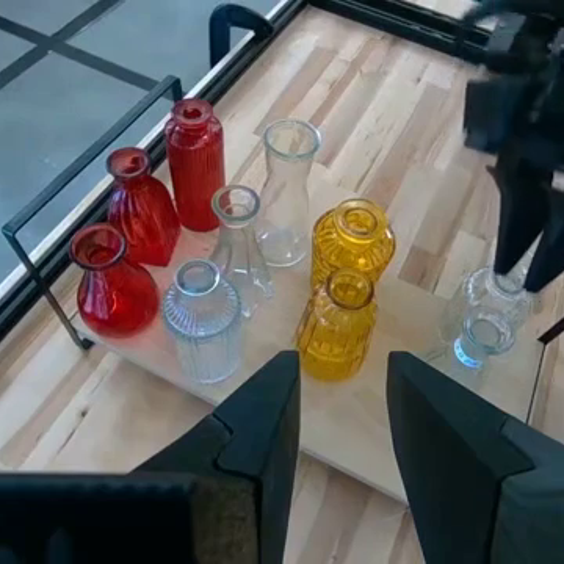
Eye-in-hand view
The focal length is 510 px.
Could you tell me whether the stray amber vase at (340, 312) would fit into a gap 2.5 centimetres wide?
Answer:
No
Taking depth into account, what's the distance between the small amber vase at (354, 237) and the stray amber vase at (340, 312)? I need it in cm.
Answer:
About 7.2 centimetres
